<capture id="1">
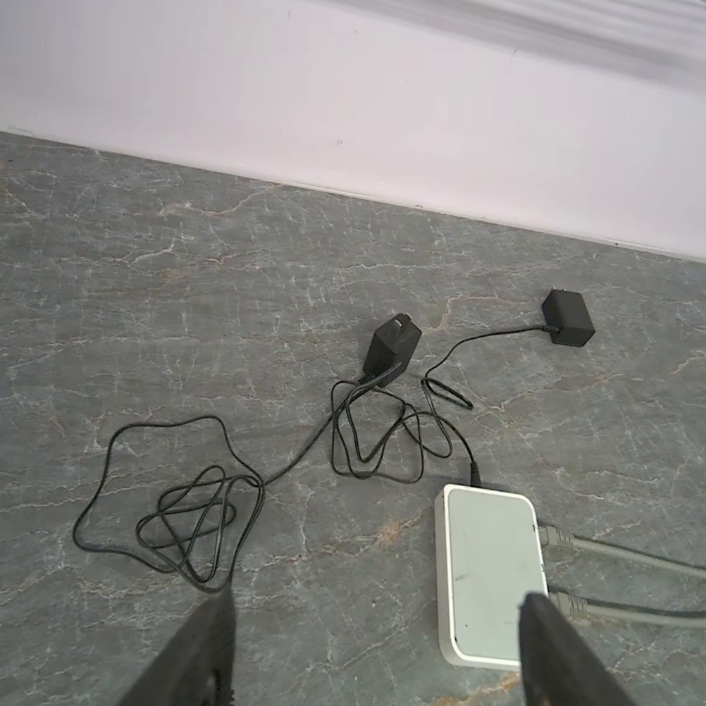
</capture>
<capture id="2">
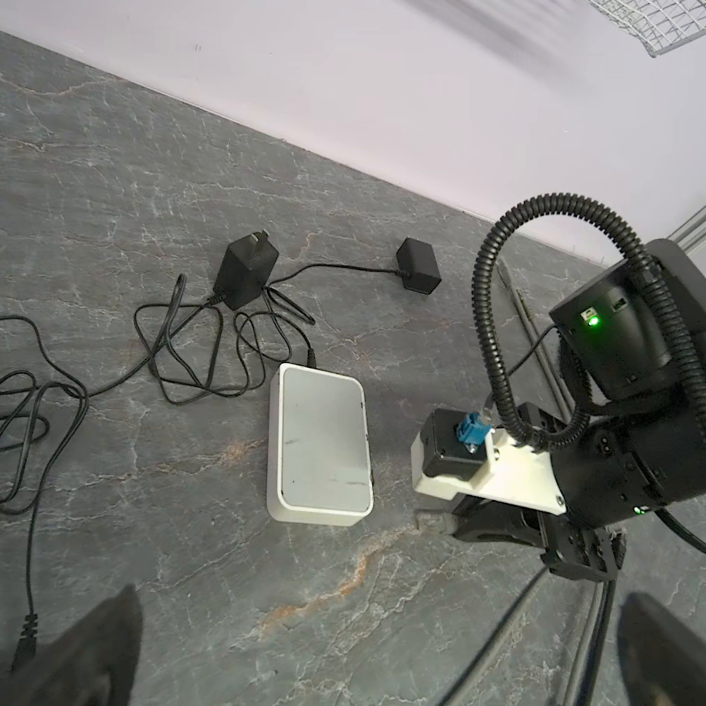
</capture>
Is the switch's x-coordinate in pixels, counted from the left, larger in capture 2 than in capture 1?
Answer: No.
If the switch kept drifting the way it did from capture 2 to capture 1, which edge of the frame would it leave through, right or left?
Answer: Right.
